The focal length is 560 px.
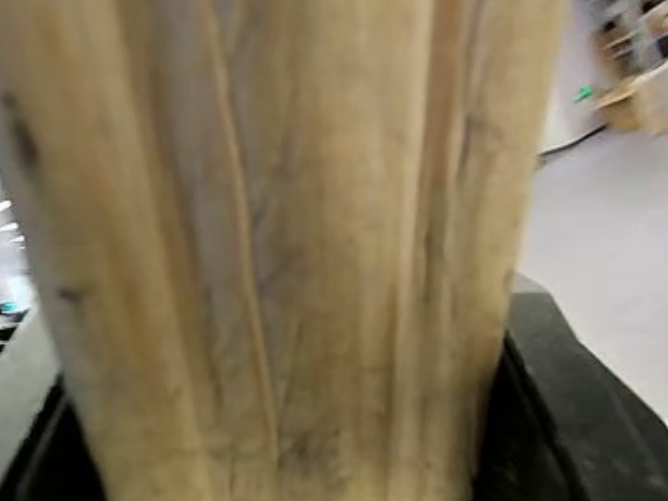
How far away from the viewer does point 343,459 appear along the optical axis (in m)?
0.066

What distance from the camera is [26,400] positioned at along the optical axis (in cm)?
5.9

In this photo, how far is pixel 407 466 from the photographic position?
0.224ft

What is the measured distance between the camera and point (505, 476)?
6.7cm

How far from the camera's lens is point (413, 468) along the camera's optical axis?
0.069m

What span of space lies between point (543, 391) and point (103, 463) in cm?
4.8

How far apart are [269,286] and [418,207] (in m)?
0.017

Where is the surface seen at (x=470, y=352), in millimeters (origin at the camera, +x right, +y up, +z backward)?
(15, -11, -63)

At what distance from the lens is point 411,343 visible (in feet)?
0.199

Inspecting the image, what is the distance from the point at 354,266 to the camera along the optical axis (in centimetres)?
5.7

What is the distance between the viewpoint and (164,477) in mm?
62

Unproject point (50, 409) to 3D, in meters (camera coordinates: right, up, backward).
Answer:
(-0.030, -0.017, -0.058)

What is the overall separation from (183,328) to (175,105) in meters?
0.023

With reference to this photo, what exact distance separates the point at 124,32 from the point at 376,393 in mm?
44

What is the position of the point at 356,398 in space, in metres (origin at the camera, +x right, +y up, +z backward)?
(0.002, -0.016, -0.062)

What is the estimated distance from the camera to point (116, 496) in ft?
0.203
